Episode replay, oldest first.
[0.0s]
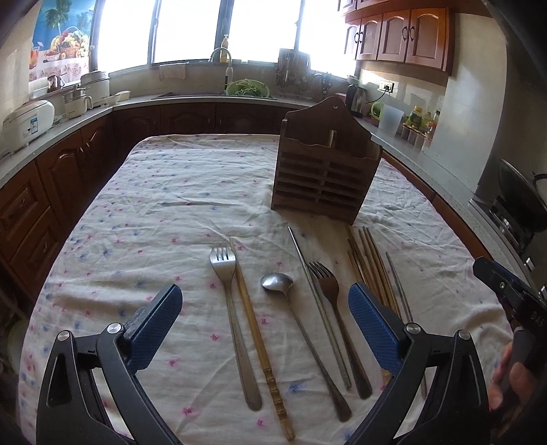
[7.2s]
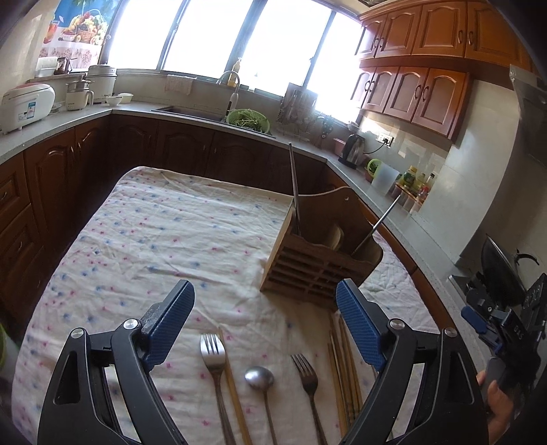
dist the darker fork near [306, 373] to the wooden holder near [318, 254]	16 cm
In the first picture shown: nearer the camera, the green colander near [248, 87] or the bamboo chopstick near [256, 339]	the bamboo chopstick
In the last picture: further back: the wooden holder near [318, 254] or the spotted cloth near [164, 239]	the spotted cloth
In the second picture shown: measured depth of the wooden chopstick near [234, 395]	18 cm
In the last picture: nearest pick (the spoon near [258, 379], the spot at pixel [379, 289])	the spoon near [258, 379]
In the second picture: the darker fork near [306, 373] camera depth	22 cm
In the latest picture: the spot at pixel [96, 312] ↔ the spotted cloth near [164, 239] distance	18 cm
